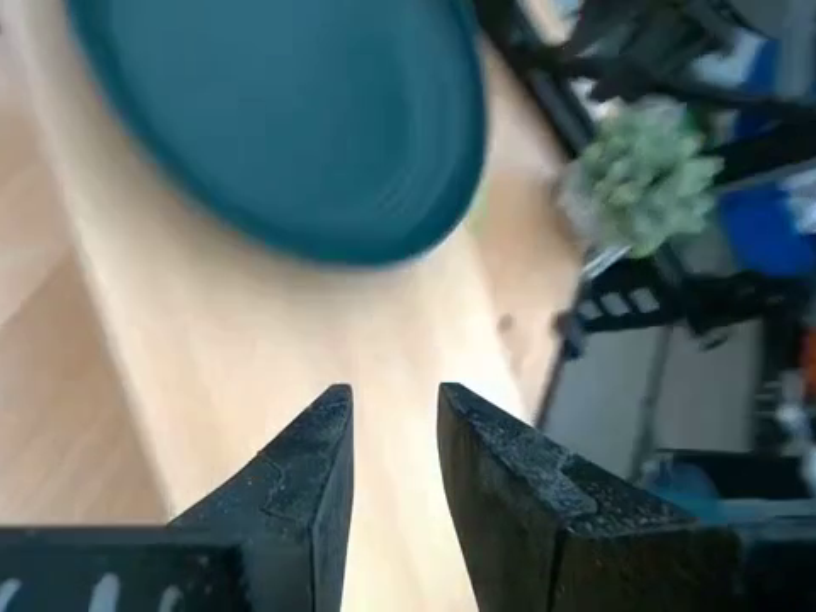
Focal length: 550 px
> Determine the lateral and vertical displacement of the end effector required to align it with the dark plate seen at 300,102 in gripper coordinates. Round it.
3 centimeters left / 6 centimeters up
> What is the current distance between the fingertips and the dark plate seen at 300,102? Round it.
about 16 centimeters
